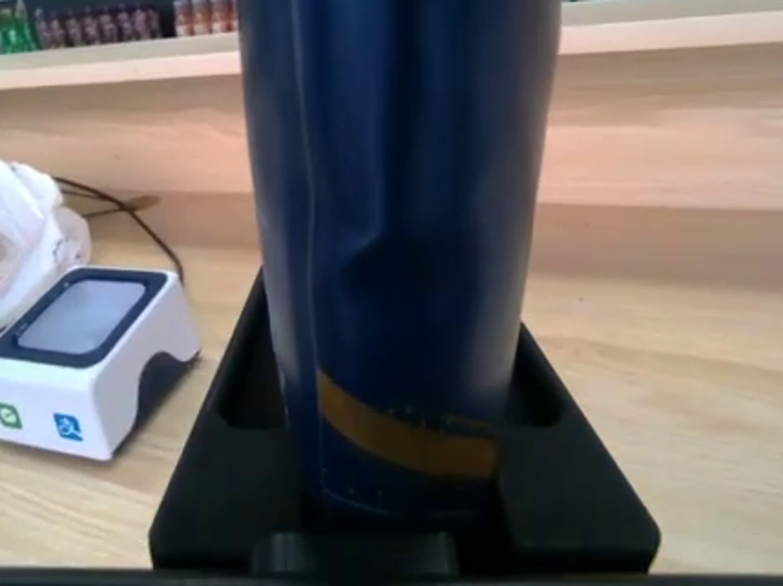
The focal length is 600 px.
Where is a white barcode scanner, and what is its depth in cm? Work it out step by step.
Pixel: (75, 375)
Edge pixels: (11, 441), (176, 276)
Size in pixels = sqrt((176 - 11)^2 + (441 - 276)^2) = 233 px
Real size: about 13.9 cm
Distance = focal length * real size / size in pixels = 600 * 13.9 / 233 = 35.8 cm
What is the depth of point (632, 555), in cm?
6.2
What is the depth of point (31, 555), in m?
0.298
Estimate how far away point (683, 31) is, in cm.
36.2
